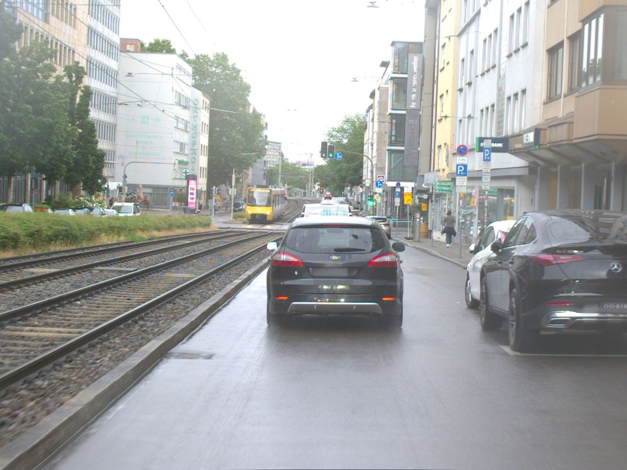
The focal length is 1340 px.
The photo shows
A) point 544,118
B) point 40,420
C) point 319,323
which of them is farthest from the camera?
point 544,118

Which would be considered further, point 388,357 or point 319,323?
point 319,323

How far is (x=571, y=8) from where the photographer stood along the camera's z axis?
38.2 m

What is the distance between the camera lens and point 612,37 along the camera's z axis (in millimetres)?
27511

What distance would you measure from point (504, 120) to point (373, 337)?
3553cm

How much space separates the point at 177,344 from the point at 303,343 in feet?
5.92

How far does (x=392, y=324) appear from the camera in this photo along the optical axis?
54.9 ft

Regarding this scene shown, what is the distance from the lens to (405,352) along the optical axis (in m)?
14.9

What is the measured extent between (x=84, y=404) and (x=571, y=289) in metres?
6.33

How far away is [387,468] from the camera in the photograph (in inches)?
319

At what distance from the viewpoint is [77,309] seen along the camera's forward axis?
2038cm

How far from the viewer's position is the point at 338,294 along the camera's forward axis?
16.6m

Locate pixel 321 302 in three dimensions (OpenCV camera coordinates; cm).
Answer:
(10, 84, 1659)

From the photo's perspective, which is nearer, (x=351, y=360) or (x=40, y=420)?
(x=40, y=420)

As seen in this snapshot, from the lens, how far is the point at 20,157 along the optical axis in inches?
2753

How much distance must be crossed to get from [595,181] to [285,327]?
59.1ft

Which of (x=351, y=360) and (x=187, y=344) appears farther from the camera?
(x=187, y=344)

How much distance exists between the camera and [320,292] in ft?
54.4

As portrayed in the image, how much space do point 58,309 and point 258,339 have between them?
4768 mm

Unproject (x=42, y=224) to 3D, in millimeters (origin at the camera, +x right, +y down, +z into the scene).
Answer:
(-7803, -295, 38742)

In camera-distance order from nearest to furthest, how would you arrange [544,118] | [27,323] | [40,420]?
[40,420] → [27,323] → [544,118]

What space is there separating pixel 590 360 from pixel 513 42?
36.1 m

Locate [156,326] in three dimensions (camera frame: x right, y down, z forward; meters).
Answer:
(-1.99, 1.16, 17.08)
